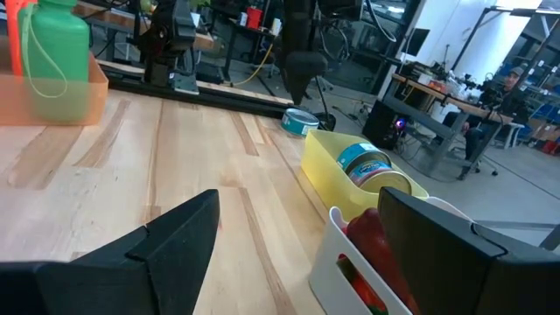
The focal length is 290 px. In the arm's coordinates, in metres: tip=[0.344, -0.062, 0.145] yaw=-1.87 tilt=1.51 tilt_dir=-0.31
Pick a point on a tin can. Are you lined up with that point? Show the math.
Tin can: pixel (372, 175)
Where the gripper would land if lowered straight down: below the picture
Error right in the picture ~ 0.138 m
Error up in the picture ~ 0.240 m
Picture right, in the arm's axes = (cos(yaw), sin(yaw)) = (cos(-1.87), sin(-1.87)) = (-0.295, -0.956)
Picture up, in the arm's axes = (-sin(yaw), cos(yaw)) = (0.956, -0.295)
Move = error right * picture right + error up * picture up = 0.138 * (-0.295, -0.956) + 0.240 * (0.956, -0.295) = (0.189, -0.203) m
Target = tip + move = (0.344, -0.062) + (0.189, -0.203) = (0.533, -0.265) m
Distance to move = sqrt(0.189**2 + (-0.203)**2) = 0.277 m
Lined up (within 0.02 m)? 0.277 >= 0.02, so no
